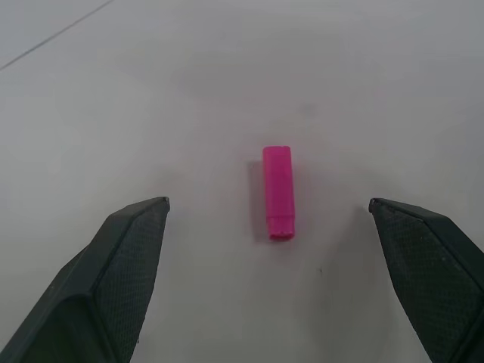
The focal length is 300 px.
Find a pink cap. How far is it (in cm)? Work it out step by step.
Position in the image: (277, 168)
Edges: (276, 145), (282, 240)
Size in the image = √((282 − 276)² + (240 − 145)²) = 95 px
Real size ≈ 3.3 cm
Depth = focal length × real size ÷ size in the image = 300 × 3.3 ÷ 95 = 10.4 cm
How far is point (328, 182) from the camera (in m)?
0.112
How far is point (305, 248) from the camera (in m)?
0.104
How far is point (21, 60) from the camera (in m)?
0.150
